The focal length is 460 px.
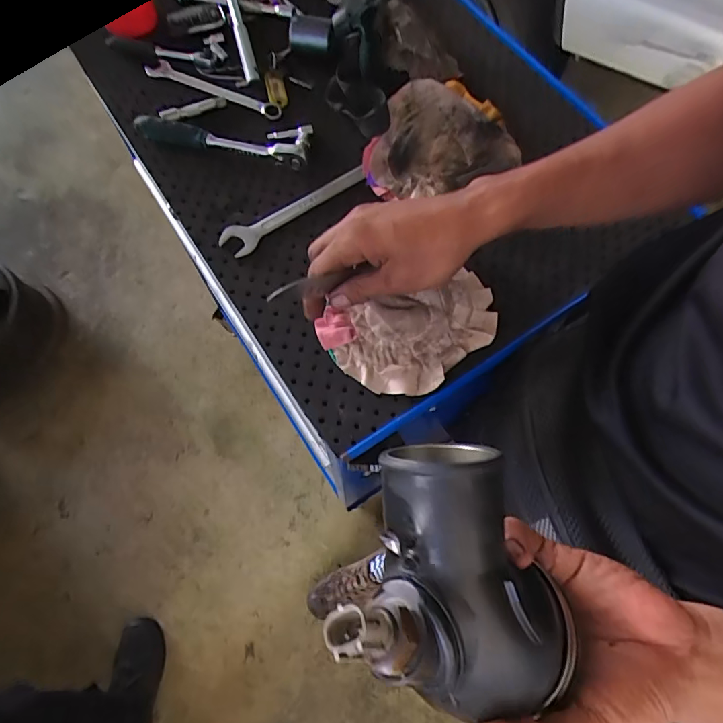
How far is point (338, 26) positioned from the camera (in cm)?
51.7

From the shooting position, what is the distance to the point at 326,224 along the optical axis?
0.488m

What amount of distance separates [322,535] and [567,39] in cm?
151.2

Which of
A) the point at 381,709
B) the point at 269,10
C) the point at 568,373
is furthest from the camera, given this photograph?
the point at 381,709

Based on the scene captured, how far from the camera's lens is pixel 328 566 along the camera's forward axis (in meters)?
1.267

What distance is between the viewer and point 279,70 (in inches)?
21.78

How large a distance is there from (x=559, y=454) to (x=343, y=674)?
113.2cm

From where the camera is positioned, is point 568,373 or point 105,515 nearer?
point 568,373

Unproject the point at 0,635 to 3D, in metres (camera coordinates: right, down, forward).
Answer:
(-0.971, 0.738, 1.243)

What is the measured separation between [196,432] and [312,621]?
65.0 centimetres

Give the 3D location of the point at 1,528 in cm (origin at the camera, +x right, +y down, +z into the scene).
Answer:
(-100.2, 46.4, 128.4)

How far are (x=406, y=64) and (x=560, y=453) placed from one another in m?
0.450

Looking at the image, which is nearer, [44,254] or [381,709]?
[381,709]

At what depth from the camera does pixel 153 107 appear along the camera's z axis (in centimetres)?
53.4

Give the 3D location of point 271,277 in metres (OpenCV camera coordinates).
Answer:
(-0.090, -0.084, 0.462)

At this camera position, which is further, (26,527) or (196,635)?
(26,527)

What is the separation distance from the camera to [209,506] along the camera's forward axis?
134.0cm

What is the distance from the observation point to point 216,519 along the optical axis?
1.329 m

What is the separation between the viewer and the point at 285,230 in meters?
0.483

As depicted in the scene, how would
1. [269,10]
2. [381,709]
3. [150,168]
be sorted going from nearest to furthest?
[150,168] → [269,10] → [381,709]

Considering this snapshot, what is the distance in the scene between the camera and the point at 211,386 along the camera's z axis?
1447mm

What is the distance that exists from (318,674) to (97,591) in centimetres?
62.9

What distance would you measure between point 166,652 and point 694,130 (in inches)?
57.78
